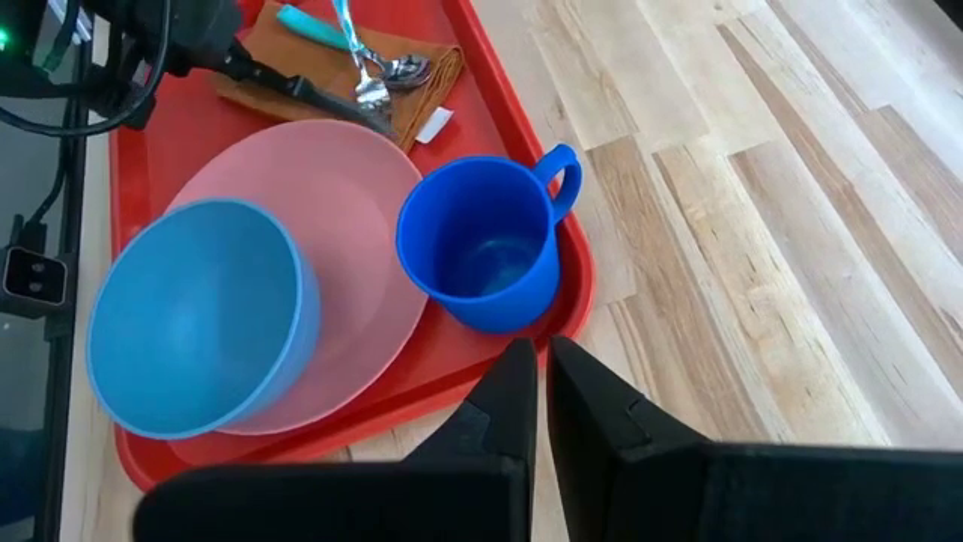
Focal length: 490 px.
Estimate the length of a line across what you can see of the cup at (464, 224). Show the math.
Real size ≈ 8.7 cm
Opposite edges: (402, 211), (556, 245)
Apparent size = √((556 - 402)² + (245 - 211)²) = 158 px
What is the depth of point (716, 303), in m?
0.312
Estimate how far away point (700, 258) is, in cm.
32.4
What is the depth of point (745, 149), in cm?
34.4
